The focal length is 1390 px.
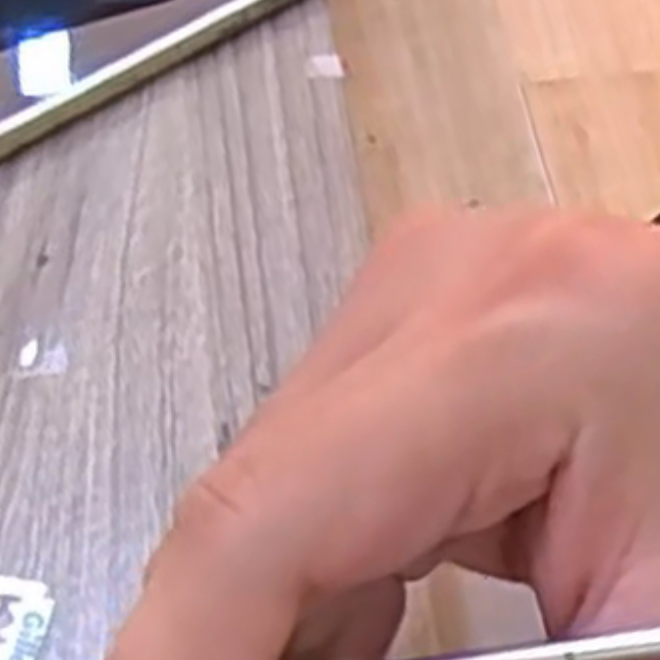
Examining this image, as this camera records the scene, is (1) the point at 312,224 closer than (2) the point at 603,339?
No

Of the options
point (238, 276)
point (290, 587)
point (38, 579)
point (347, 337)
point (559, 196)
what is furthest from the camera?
point (559, 196)

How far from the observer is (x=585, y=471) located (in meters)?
0.170

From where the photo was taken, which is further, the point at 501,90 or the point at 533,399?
the point at 501,90

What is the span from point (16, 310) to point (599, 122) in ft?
3.721

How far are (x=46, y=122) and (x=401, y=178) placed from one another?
983 millimetres

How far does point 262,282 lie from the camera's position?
0.321 metres

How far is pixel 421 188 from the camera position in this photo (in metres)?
1.306

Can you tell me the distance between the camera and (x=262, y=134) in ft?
1.144

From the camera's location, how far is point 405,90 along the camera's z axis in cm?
139.5

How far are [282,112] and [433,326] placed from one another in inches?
7.47

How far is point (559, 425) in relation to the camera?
0.545 feet

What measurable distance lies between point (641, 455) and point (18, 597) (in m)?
0.149

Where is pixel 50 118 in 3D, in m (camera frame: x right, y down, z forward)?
(-0.066, -0.050, 0.345)

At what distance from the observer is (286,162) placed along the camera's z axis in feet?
1.125

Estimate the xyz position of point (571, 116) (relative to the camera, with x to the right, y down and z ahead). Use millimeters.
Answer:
(242, -213, 1393)

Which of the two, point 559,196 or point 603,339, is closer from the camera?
point 603,339

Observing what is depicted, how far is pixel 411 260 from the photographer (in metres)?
0.187

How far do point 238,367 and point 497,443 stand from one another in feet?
0.480

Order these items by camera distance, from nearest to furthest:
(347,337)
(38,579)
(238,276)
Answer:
(347,337) → (38,579) → (238,276)

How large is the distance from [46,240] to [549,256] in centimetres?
18.1

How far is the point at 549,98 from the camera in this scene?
1.411 m

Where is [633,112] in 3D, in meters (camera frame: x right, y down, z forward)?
(0.302, -0.217, 1.380)
